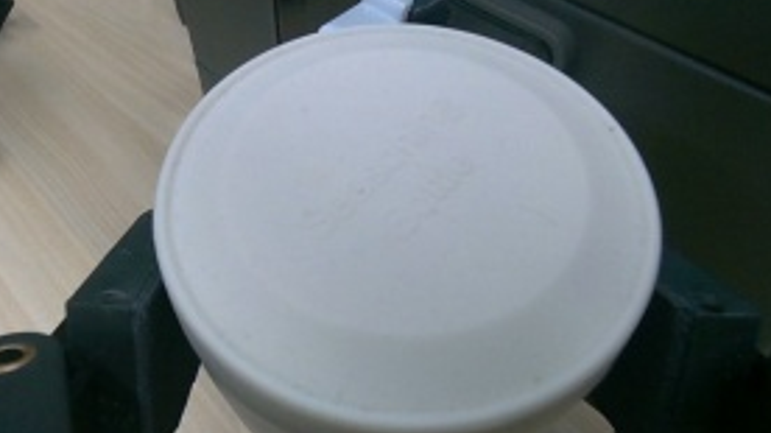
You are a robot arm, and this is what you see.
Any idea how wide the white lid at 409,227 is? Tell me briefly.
A grasp on the white lid at 409,227 requires a jaw opening of about 4.9 cm.
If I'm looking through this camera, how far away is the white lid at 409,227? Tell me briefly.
In camera coordinates, the white lid at 409,227 has a depth of 5.9 cm.
